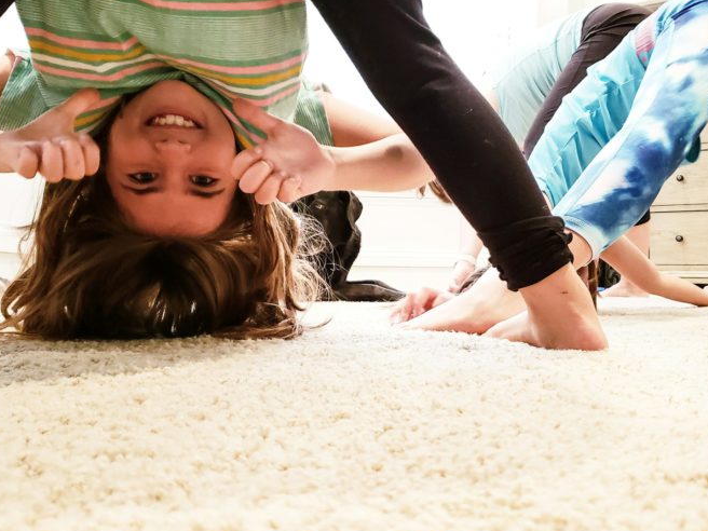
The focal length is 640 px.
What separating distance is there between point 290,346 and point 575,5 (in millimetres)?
3040

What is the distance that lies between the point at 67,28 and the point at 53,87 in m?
0.09

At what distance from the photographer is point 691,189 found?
241 centimetres

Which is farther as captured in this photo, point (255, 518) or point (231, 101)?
point (231, 101)

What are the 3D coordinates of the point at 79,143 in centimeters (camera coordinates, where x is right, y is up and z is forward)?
(-28, 12, 65)

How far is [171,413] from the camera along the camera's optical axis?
42 centimetres

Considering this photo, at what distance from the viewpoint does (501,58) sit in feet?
5.24

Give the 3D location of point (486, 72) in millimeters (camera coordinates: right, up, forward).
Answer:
(342, 498, 1654)

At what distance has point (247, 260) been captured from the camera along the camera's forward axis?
0.89 meters

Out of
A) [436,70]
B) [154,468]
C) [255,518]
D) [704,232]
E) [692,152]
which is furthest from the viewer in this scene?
[704,232]

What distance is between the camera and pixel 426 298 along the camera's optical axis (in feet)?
3.71

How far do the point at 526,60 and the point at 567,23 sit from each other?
0.12m

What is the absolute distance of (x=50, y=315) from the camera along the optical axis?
822 millimetres

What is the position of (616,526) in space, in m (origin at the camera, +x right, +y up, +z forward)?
(0.11, -0.11, 0.26)

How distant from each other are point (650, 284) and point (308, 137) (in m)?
1.09

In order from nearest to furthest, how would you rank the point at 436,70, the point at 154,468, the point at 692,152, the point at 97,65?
the point at 154,468 → the point at 436,70 → the point at 97,65 → the point at 692,152

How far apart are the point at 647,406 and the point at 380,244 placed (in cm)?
268

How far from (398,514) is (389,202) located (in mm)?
2855

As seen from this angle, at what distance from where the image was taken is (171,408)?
1.42ft

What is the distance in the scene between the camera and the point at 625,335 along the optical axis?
89cm

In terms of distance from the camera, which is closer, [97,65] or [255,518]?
[255,518]

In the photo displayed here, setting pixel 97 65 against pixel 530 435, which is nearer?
pixel 530 435

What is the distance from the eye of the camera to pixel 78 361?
0.60 metres
